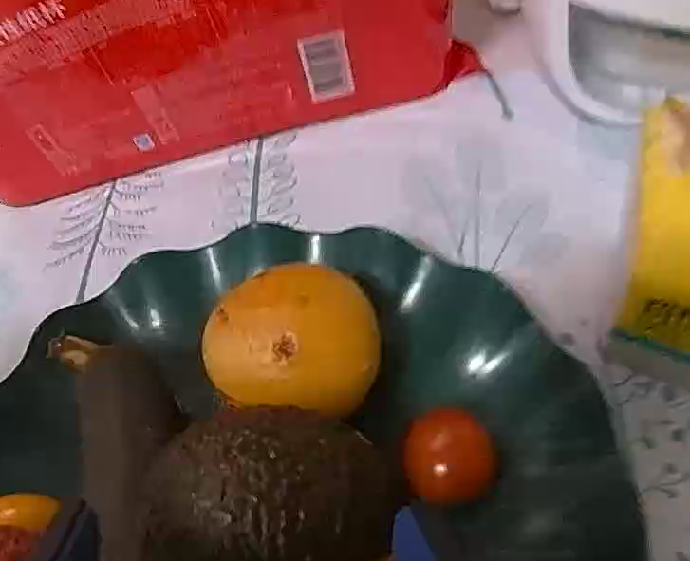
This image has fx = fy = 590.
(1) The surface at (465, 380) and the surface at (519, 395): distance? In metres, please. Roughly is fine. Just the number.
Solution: 0.02
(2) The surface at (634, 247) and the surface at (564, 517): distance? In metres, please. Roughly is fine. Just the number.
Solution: 0.09
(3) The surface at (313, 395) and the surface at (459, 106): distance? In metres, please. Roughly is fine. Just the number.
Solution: 0.20
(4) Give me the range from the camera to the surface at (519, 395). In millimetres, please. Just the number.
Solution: 174
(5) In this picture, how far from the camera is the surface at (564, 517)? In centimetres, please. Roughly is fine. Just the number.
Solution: 15
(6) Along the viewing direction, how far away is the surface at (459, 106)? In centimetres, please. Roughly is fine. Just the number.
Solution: 30
